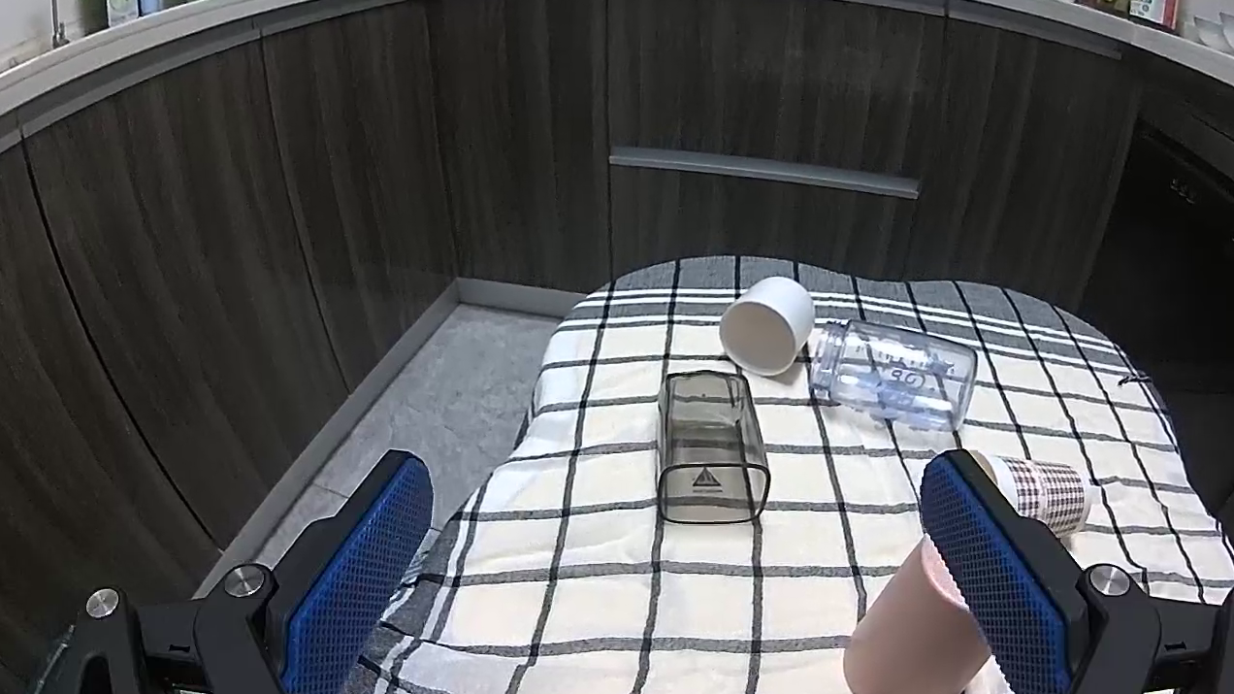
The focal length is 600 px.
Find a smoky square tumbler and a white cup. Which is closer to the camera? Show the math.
Smoky square tumbler: at (710, 448), depth ≈ 40.8 cm
White cup: at (768, 327), depth ≈ 46.1 cm
Depths: 40.8 < 46.1
Answer: smoky square tumbler
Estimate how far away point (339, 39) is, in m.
0.797
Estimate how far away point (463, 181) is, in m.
1.210
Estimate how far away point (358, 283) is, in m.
0.976
